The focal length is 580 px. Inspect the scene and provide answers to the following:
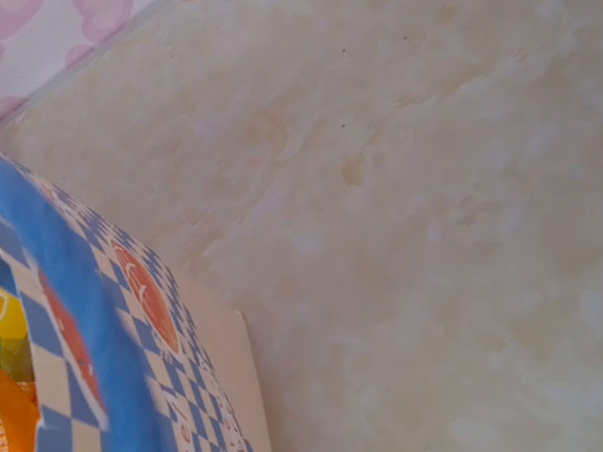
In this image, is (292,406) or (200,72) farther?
(200,72)

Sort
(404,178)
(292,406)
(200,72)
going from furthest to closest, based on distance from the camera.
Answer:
(200,72), (404,178), (292,406)

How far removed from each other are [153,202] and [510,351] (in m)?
0.260

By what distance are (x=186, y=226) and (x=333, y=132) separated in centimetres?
11.7

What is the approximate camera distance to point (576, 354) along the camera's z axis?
1.103ft

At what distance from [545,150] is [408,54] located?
10.8 cm

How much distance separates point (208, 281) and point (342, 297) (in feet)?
0.306

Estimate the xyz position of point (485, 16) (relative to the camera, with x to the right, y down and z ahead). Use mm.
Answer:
(103, -118, 440)

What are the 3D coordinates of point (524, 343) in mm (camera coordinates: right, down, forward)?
(108, 60, 344)

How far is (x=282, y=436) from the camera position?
1.148ft

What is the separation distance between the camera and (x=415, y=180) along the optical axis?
403mm

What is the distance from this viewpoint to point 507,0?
1.445ft

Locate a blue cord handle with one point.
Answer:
[121,430]

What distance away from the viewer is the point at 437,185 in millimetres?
397

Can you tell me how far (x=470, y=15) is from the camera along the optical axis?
44.3 centimetres

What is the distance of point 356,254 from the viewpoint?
39.1 cm

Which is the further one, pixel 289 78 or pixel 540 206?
pixel 289 78

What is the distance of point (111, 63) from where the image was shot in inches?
21.31
